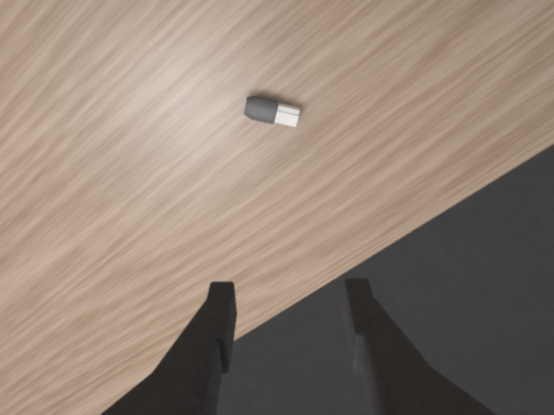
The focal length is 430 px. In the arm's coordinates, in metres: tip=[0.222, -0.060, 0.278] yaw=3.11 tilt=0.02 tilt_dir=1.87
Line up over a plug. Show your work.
Plug: at (270, 111)
Going straight down, the gripper lands at: (282, 93)
Offset right in the image ≈ -0.008 m
Offset up in the image ≈ -0.008 m
Image right, in the arm's axes = (cos(yaw), sin(yaw)) = (cos(3.11), sin(3.11)) = (-1.000, 0.032)
Image up, in the arm's axes = (-sin(yaw), cos(yaw)) = (-0.032, -1.000)
Move = offset right * image right + offset up * image up = -0.008 * (-1.000, 0.032) + (-0.008) * (-0.032, -1.000) = (0.008, 0.008) m
Goal = tip + move = (0.222, -0.060) + (0.008, 0.008) = (0.230, -0.052) m
Distance to move = sqrt(0.008^2 + 0.008^2) = 0.011 m
Lined up to begin with (within 0.02 m)? 0.011 < 0.02, so yes
